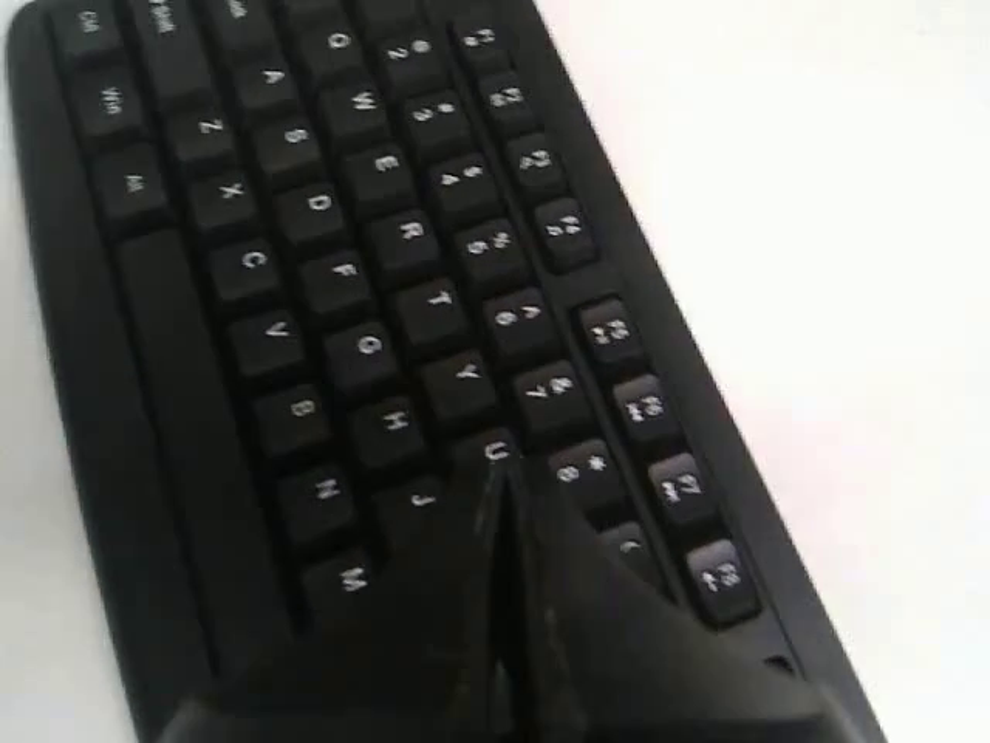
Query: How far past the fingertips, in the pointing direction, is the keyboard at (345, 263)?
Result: 7.5 cm
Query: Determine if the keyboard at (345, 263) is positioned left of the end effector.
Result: yes
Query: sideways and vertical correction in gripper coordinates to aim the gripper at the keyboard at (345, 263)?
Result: 3.6 cm to the left; 2.8 cm up
